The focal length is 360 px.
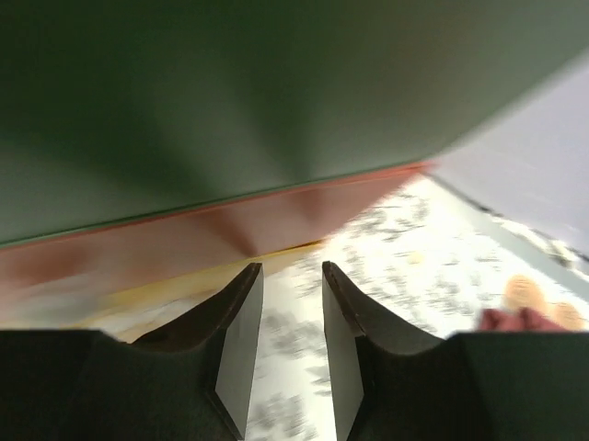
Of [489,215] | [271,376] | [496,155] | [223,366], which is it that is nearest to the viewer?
[223,366]

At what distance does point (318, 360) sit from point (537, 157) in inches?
8.01

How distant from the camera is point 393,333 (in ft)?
0.252

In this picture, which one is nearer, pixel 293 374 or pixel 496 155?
pixel 293 374

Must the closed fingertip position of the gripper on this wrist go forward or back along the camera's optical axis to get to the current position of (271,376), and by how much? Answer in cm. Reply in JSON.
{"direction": "forward", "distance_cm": 5.4}

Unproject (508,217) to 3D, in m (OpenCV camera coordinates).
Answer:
(0.182, -0.006, 0.306)

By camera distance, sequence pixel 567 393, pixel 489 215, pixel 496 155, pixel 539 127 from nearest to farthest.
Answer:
pixel 567 393 < pixel 539 127 < pixel 496 155 < pixel 489 215

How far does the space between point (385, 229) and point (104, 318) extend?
0.181 metres

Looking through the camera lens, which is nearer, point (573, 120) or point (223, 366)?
point (223, 366)

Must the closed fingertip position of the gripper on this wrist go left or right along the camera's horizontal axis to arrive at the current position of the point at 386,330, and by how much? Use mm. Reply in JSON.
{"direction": "right", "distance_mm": 21}

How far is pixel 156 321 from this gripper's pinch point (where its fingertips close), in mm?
93

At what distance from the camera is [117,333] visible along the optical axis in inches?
7.43

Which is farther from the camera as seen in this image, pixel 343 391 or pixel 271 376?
pixel 271 376

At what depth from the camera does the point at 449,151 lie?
0.276 m

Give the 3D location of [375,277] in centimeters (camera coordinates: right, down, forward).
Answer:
(5.3, 3.5, 23.9)

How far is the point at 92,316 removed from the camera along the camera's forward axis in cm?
18.8

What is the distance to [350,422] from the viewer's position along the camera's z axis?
7.3 cm

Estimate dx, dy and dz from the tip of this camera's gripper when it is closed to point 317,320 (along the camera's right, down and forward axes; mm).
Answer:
(15, 39, 71)

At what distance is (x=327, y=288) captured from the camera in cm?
12.4

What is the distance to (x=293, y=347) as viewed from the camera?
0.211m

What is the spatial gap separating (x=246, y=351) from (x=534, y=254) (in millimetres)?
292

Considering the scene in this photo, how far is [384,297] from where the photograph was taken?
23.7cm

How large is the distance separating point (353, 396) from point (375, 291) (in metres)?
0.173

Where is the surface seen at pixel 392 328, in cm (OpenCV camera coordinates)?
(2.2, 2.3, 8.0)

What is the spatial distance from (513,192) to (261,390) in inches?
9.41

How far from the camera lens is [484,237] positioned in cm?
27.5
